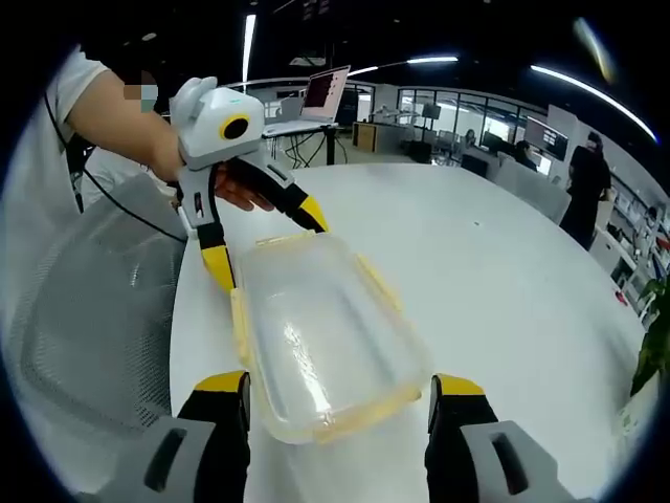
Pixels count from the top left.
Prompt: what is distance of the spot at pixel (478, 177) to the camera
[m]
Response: 0.83 meters

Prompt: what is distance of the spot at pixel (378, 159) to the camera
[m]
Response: 3.96 meters

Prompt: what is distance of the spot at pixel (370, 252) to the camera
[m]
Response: 0.32 meters

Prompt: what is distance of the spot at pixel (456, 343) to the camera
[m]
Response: 0.20 meters

